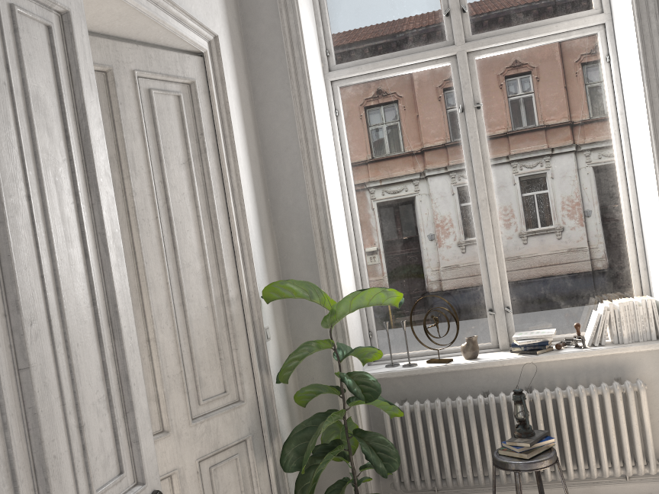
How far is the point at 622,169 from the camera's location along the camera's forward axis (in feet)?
13.6

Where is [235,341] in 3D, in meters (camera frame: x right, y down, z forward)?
(-0.47, 0.47, 3.33)

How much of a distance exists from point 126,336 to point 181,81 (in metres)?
1.48

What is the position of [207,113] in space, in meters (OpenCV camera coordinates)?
(-0.61, -0.66, 3.37)

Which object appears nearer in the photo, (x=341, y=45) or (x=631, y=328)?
(x=631, y=328)

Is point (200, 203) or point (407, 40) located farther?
point (407, 40)

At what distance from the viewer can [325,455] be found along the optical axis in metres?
3.53

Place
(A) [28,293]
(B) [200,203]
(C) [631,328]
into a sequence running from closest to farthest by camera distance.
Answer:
1. (A) [28,293]
2. (B) [200,203]
3. (C) [631,328]

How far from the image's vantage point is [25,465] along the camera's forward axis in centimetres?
172

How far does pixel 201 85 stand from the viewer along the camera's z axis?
3369 millimetres

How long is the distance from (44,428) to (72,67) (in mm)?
1174

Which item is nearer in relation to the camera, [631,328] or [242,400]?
[242,400]

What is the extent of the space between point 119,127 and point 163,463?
147 centimetres

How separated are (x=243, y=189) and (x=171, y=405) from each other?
1.26 meters

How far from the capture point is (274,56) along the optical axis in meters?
4.07

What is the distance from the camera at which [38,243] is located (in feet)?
6.18

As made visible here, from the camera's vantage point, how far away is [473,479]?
4.00m

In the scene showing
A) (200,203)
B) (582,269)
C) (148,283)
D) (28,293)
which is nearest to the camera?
(28,293)

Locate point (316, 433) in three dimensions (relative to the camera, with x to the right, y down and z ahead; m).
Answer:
(-0.06, 0.92, 3.30)

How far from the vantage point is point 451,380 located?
418 cm

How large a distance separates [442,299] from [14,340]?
9.38 feet

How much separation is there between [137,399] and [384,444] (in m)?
1.60

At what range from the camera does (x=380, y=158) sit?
176 inches
